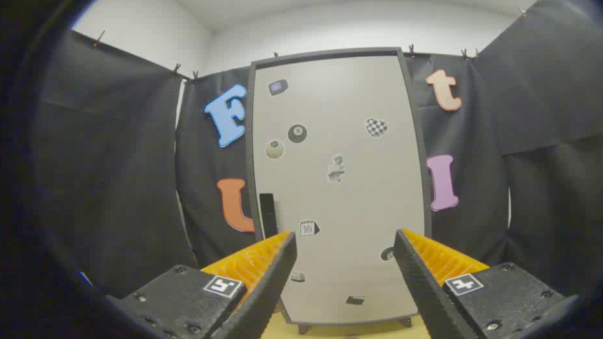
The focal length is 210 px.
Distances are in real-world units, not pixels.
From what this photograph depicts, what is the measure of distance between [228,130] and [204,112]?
22.5cm

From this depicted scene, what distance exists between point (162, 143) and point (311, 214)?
1047 mm

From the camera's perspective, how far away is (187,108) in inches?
42.78

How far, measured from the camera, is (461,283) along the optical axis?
0.057 metres

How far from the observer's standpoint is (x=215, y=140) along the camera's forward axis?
107.0 centimetres

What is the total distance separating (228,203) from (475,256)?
4.361ft

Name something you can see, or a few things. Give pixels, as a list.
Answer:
- dark vertical handle (268, 214)
- shoe cabinet (339, 186)

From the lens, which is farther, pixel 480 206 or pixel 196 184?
pixel 196 184

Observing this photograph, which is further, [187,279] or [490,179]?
[490,179]

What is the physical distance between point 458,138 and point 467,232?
545 mm

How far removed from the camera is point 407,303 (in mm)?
367

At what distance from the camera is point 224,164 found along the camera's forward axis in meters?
1.048

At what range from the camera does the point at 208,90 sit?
3.599 ft

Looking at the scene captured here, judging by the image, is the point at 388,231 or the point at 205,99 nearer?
the point at 388,231

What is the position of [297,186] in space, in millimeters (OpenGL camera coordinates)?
(-9, -40, -437)

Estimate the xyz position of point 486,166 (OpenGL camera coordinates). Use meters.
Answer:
(0.883, -0.003, -0.737)

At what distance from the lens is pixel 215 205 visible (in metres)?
1.047

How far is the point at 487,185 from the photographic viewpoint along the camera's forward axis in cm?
73.2
